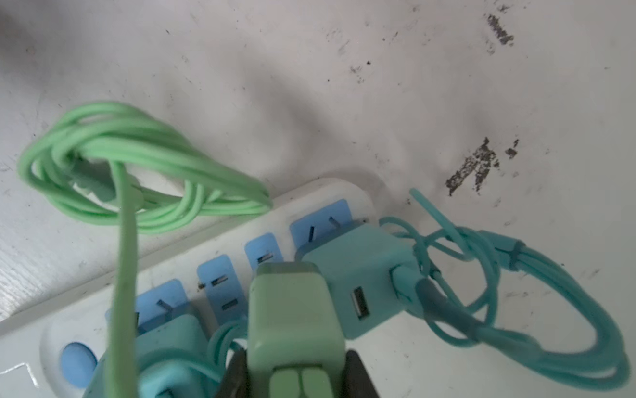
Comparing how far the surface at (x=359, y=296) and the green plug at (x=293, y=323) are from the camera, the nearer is the green plug at (x=293, y=323).
